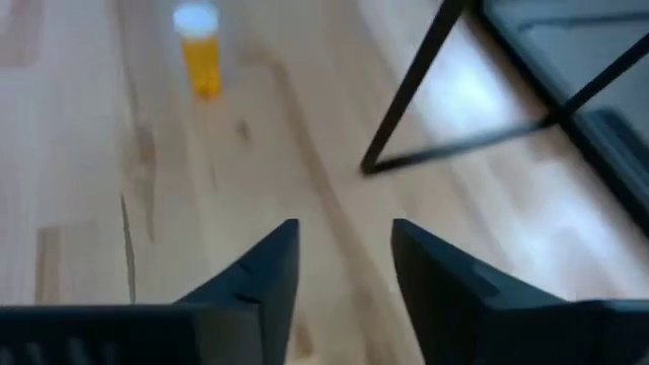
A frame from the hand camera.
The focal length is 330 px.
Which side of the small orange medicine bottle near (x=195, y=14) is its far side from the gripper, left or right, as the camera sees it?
Left
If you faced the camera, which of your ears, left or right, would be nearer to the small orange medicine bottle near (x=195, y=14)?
Right
